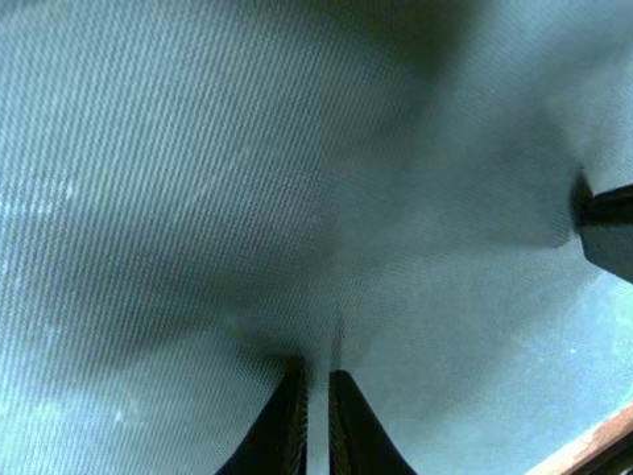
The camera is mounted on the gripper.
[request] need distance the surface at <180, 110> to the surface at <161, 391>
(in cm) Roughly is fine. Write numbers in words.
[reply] five centimetres
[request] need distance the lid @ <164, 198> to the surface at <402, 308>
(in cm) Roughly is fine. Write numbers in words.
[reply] six centimetres
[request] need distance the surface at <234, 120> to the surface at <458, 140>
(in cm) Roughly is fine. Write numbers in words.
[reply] four centimetres
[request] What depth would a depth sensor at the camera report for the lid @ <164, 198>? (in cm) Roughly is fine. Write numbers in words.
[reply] seven centimetres
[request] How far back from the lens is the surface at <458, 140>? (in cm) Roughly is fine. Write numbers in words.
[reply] nine centimetres
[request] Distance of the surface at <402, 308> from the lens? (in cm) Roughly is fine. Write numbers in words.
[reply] ten centimetres
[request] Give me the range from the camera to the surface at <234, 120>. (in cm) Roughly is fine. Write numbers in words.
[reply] seven centimetres
